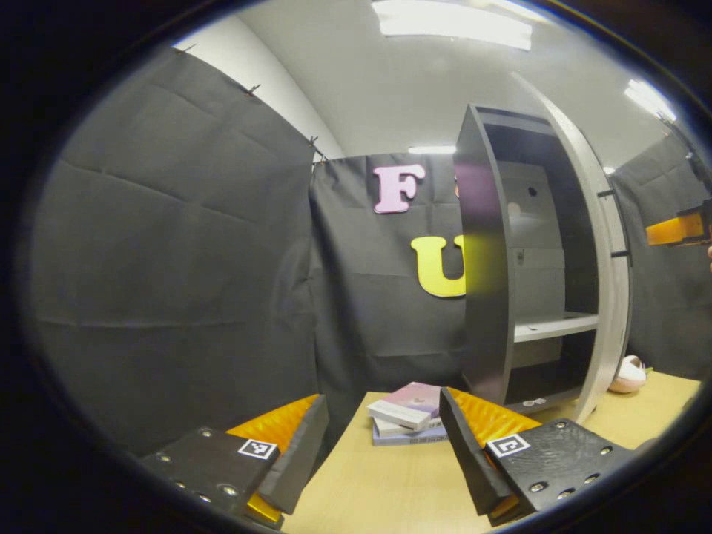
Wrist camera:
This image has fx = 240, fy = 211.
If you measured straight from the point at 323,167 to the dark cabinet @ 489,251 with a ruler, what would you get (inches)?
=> They're about 48.8in apart.
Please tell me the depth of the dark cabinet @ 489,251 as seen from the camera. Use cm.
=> It's about 51.2cm away.
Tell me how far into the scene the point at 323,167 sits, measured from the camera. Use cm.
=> Looks like 139.3cm.
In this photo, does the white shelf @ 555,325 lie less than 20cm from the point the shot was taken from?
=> no
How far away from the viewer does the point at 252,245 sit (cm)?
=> The depth is 83.6cm.
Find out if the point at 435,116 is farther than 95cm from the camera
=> yes
